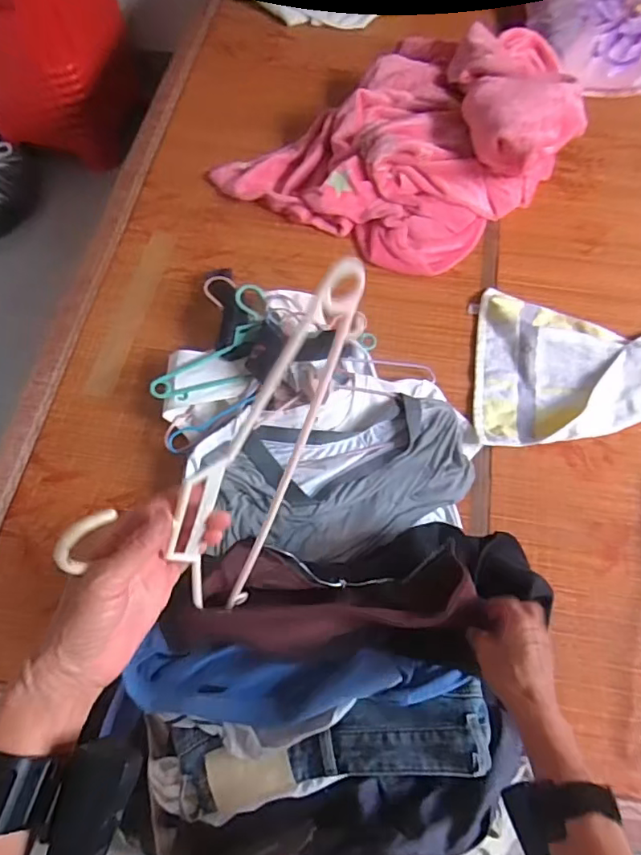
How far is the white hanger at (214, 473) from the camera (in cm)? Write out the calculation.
Endpoints: (59, 571), (365, 267)
True span ≈ 27.9 cm
Span in the image = √((365 − 59)² + (571 − 267)²) = 431 px
Focal length ≈ 540 px
Distance from the camera = focal length × true span / span in the image = 540 × 27.9 / 431 = 35.0 cm
